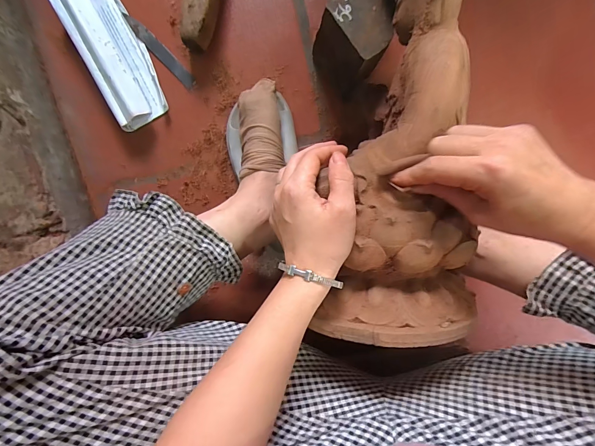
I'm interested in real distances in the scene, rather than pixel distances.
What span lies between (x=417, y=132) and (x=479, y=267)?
0.213 m

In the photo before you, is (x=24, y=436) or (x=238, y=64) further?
(x=238, y=64)

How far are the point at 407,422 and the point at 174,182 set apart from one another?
0.441 meters

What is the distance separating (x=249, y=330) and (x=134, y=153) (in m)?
0.383

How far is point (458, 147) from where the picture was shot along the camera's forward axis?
0.247 metres

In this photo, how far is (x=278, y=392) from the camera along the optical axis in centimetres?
26.6

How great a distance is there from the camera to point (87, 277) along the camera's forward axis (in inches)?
11.27

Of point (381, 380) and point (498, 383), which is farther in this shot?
point (381, 380)

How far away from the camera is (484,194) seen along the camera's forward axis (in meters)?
0.238

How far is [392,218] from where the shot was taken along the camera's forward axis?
10.94 inches

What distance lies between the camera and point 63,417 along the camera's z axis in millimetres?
236

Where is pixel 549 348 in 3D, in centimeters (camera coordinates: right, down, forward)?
(26.6, 13.3, 35.4)

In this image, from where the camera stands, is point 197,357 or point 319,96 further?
point 319,96

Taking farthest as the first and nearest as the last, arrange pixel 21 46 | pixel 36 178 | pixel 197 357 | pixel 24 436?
pixel 21 46, pixel 36 178, pixel 197 357, pixel 24 436

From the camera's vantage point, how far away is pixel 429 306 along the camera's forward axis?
0.991 feet

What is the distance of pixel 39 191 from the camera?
0.428 meters

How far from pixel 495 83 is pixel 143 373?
59.8 cm

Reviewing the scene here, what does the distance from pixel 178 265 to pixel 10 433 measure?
17.4 cm

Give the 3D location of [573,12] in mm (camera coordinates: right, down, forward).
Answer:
(402, -308, 486)

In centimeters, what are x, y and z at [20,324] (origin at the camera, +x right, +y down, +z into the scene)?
(-21.8, 8.0, 24.5)

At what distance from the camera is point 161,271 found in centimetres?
32.3

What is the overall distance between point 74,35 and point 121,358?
47.8cm

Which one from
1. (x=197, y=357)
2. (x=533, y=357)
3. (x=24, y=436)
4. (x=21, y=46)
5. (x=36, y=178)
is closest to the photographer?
(x=24, y=436)
